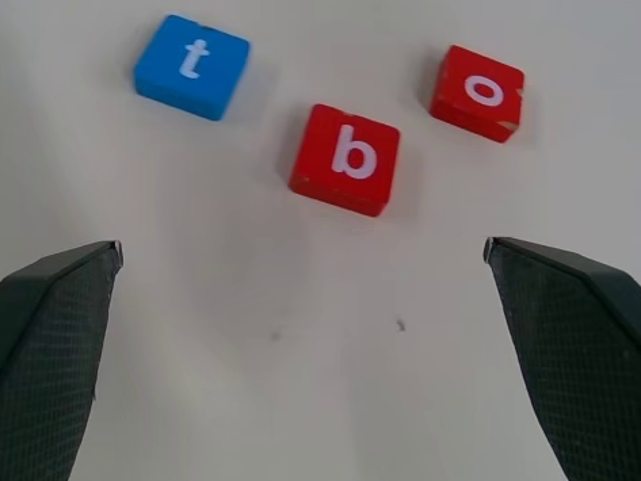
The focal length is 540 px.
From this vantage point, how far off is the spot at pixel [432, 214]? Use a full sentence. The spot at pixel [432, 214] appears at a camera distance of 0.18 metres.
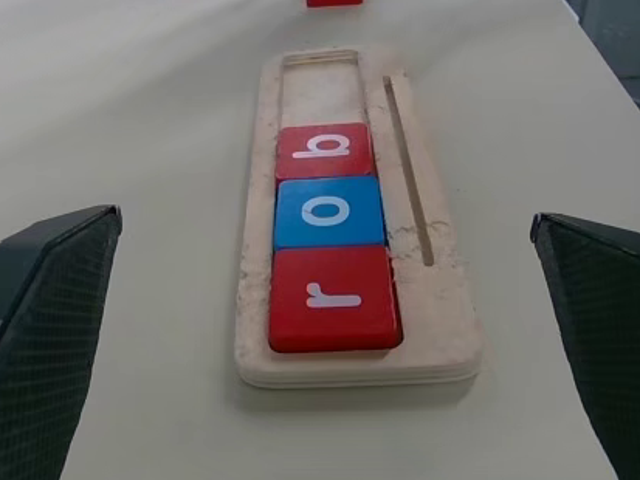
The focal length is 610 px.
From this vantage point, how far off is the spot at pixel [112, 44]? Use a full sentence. The spot at pixel [112, 44] appears at a camera distance of 0.33 metres.
